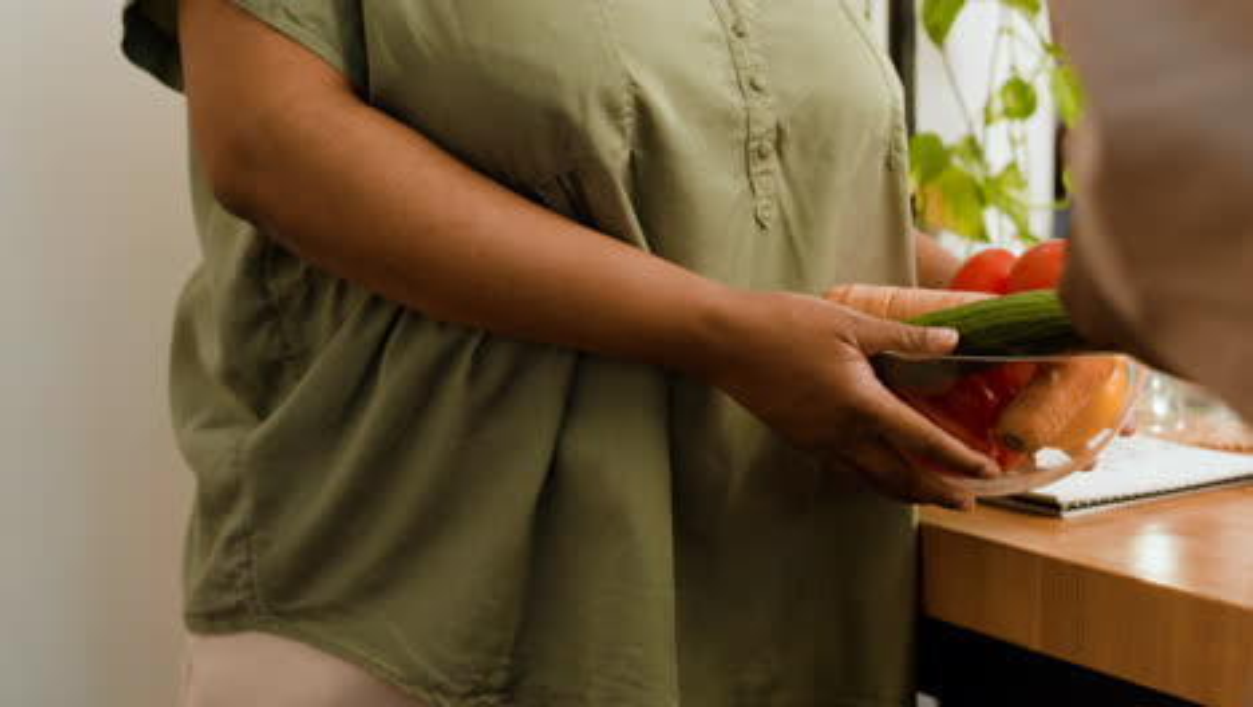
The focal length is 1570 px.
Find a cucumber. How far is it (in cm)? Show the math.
Position in the image: (1010, 325)
Edges: (908, 322), (1072, 328)
Apparent span = √((1072 - 908)² + (328 - 322)²) = 164 px
Real span ≈ 10.3 cm
Distance from the camera = focal length · real span / apparent span = 1570 · 10.3 / 164 = 98.6 cm
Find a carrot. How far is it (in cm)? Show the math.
Position in the image: (898, 298)
Edges: (823, 298), (991, 295)
Apparent span = √((991 - 823)² + (298 - 295)²) = 168 px
Real span ≈ 12.2 cm
Distance from the camera = focal length · real span / apparent span = 1570 · 12.2 / 168 = 114.0 cm
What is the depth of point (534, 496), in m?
1.071
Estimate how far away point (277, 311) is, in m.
1.143
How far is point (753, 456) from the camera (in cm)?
117.7
